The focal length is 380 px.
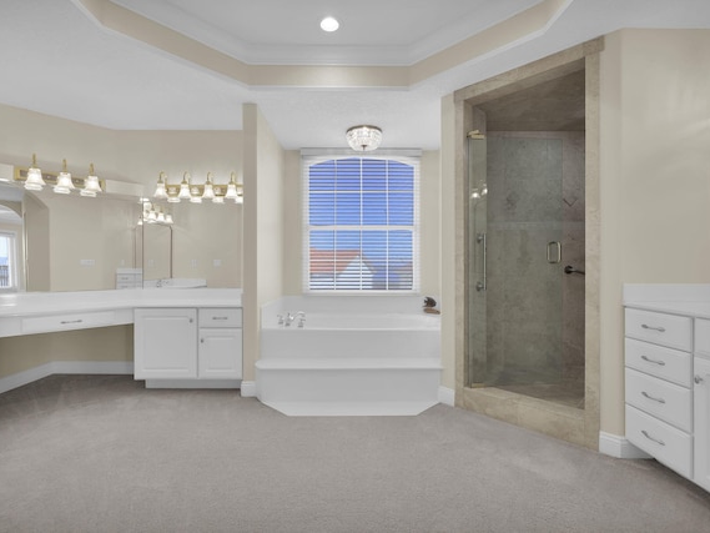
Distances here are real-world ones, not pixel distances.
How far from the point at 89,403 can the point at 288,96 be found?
293cm

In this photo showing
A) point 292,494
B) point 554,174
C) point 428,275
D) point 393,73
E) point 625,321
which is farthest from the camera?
point 428,275

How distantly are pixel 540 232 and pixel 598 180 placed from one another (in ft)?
4.38

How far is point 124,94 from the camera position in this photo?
3.07 m

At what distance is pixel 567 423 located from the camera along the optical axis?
7.97 feet

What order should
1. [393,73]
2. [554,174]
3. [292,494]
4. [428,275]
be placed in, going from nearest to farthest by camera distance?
[292,494]
[393,73]
[554,174]
[428,275]

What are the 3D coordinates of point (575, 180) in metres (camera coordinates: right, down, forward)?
(2.04, -0.80, 3.60)

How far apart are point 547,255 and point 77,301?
4.41 m

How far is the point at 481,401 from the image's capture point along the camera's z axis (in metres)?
2.85

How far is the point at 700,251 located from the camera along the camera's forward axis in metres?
2.21

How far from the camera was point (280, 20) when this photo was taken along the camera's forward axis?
2.57 m

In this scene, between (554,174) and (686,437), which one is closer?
(686,437)

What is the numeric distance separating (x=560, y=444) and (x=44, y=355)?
14.8ft

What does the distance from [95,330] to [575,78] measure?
4707 mm

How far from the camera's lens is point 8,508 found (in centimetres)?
170

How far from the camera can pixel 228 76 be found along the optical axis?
2.82m

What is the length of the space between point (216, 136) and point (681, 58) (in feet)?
12.1

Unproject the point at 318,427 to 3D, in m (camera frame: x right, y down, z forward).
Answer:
(-0.25, 1.09, 2.58)

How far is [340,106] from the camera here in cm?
328

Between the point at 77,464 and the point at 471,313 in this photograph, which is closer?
the point at 77,464

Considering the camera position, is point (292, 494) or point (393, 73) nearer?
point (292, 494)

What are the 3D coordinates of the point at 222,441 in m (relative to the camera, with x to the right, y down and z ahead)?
(-0.83, 1.09, 2.38)

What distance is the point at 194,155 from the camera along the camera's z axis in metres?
3.89
